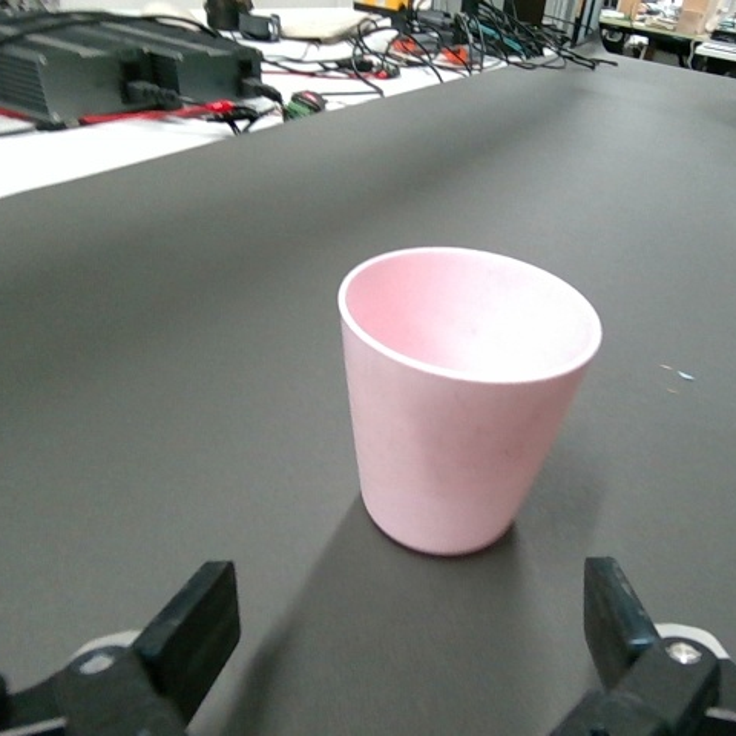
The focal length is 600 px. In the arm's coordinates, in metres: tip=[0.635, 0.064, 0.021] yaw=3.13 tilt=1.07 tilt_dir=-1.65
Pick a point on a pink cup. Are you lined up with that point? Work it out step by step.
Pink cup: pixel (471, 345)
Where the gripper would land if lowered straight down: (409, 631)
Error right in the picture ≈ 0.013 m
Error up in the picture ≈ 0.075 m
Picture right, in the arm's axes = (cos(yaw), sin(yaw)) = (cos(3.13), sin(3.13)) = (-1.000, 0.012)
Picture up, in the arm's axes = (-sin(yaw), cos(yaw)) = (-0.012, -1.000)
Move = error right · picture right + error up · picture up = 0.013 · (-1.000, 0.012) + 0.075 · (-0.012, -1.000) = (-0.014, -0.075) m
New position = tip + move = (0.635, 0.064) + (-0.014, -0.075) = (0.621, -0.011) m
Distance to move = √((-0.014)² + (-0.075)²) = 0.076 m
Lined up (within 0.02 m)? 0.076 ≥ 0.02, so no
